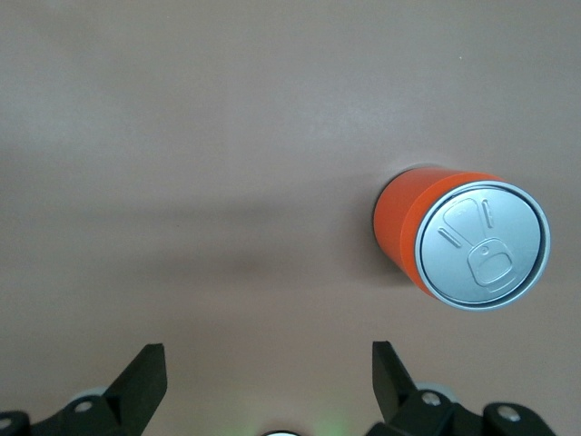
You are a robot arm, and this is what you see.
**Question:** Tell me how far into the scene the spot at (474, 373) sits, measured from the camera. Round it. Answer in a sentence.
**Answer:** The depth of the spot at (474, 373) is 27 in.

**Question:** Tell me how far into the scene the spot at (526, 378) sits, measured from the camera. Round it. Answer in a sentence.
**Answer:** The depth of the spot at (526, 378) is 27 in.

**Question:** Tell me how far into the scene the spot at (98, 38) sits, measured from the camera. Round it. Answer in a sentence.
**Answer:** The depth of the spot at (98, 38) is 23 in.

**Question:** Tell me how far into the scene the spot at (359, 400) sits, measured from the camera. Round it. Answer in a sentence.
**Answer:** The depth of the spot at (359, 400) is 28 in.

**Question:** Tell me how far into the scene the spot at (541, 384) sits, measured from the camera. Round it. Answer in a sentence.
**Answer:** The depth of the spot at (541, 384) is 27 in.

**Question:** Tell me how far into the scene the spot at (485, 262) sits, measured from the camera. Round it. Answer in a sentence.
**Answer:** The depth of the spot at (485, 262) is 17 in.

